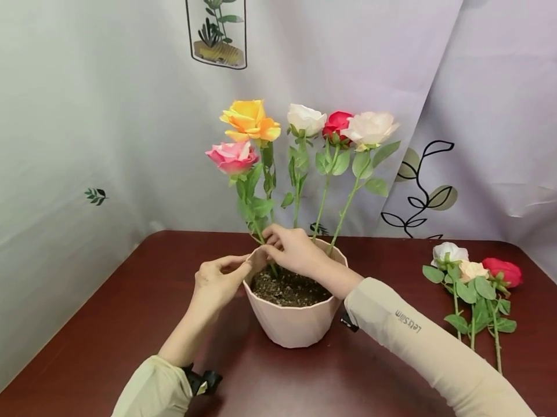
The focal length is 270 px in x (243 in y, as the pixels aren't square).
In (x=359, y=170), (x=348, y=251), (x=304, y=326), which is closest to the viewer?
(x=304, y=326)

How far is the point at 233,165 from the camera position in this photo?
38.0 centimetres

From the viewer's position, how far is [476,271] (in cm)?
52.3

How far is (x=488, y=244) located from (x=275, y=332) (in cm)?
64.3

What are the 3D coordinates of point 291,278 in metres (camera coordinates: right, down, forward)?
(0.024, 0.139, 0.475)

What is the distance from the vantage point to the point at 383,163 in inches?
21.23

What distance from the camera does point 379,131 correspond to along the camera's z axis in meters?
0.388

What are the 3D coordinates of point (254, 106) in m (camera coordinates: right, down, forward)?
(-0.034, -0.166, 0.399)

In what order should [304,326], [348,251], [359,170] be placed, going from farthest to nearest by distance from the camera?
[348,251]
[359,170]
[304,326]

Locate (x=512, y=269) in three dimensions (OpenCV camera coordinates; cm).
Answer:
(48.9, 14.2, 50.4)

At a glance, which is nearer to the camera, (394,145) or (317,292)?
(394,145)

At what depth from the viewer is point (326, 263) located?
38.5cm

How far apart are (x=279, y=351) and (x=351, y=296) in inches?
8.50

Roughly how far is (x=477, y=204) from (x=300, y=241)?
48.0cm

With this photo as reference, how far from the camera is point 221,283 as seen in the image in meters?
0.384

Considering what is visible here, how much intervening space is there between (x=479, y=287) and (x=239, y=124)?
0.572 m

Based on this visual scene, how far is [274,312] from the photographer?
0.372m

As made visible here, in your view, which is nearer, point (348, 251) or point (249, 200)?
point (249, 200)

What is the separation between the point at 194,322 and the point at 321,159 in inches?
13.42

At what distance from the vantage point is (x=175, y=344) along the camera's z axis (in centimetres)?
33.0

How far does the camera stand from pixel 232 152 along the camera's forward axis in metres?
0.387

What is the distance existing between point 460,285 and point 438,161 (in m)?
0.305
